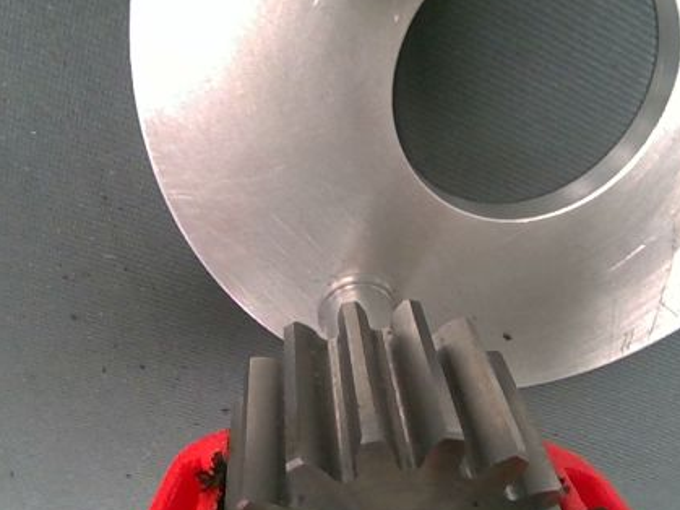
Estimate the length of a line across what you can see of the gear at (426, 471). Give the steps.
Real size ≈ 3.8 cm
Edge pixels: (229, 471), (552, 471)
Size in the image = 552 − 229 = 323 px
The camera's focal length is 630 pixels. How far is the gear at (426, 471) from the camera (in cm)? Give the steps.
Distance = focal length × real size / size in the image = 630 × 3.8 / 323 = 7.4 cm
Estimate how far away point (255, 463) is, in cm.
7.3
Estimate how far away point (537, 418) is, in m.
0.161
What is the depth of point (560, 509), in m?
0.077
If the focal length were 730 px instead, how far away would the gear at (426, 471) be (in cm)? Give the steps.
Distance = focal length × real size / size in the image = 730 × 3.8 / 323 = 8.6 cm
